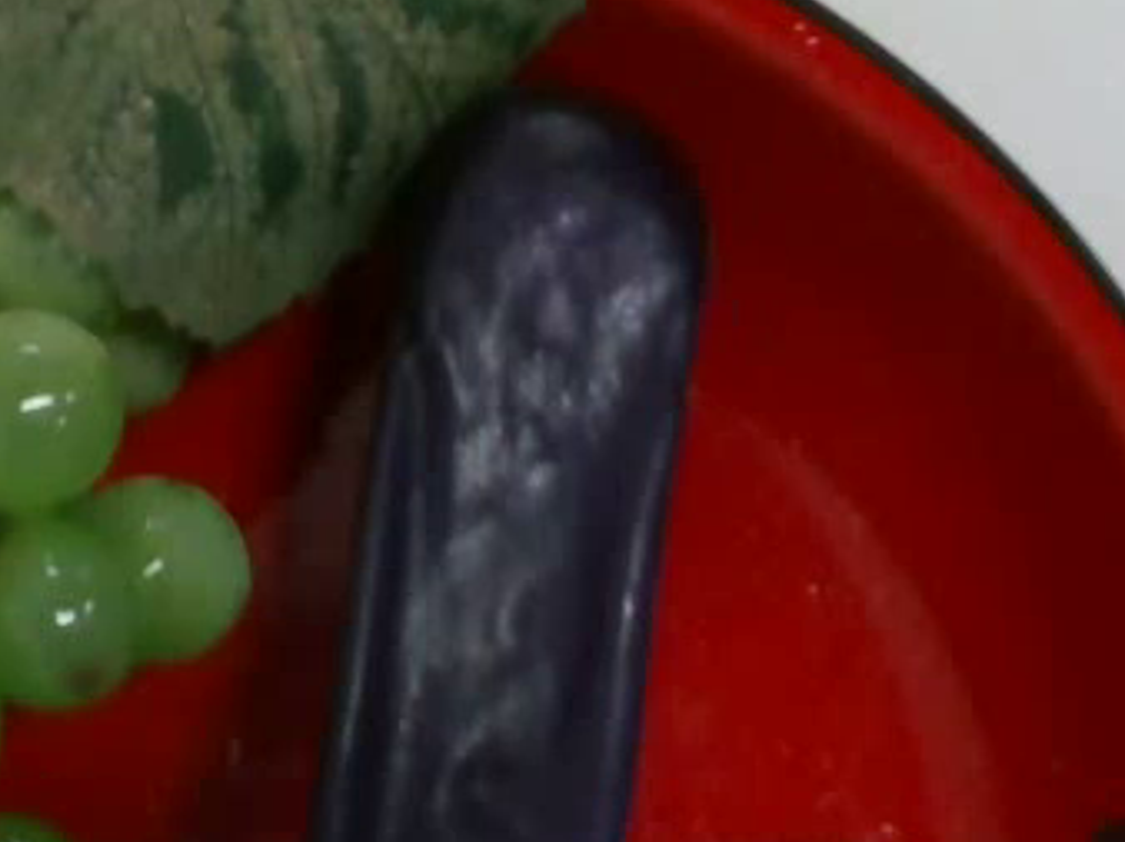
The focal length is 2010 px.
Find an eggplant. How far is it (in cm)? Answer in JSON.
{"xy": [507, 640], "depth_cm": 20.4}
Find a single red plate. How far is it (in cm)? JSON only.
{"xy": [906, 537], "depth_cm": 23.8}
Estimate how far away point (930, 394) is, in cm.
22.8
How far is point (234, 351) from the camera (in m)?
0.25
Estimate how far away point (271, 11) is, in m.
0.21
